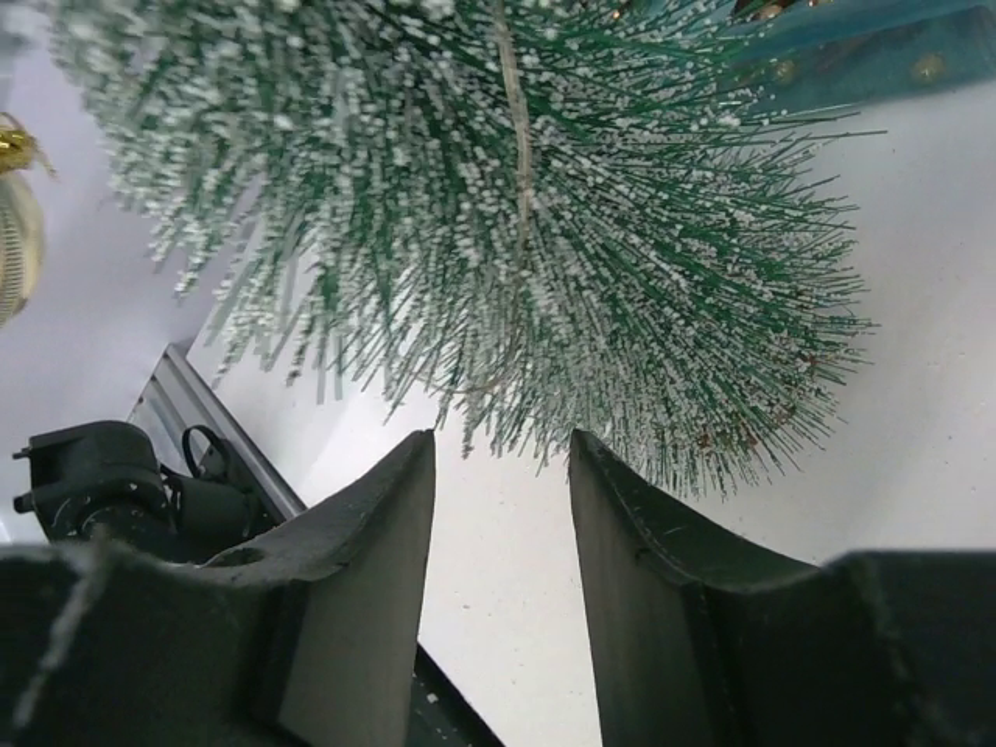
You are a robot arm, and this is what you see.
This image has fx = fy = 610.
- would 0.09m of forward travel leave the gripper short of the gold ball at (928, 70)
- Yes
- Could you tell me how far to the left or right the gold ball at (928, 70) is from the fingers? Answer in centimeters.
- About 19.1cm to the right, I think.
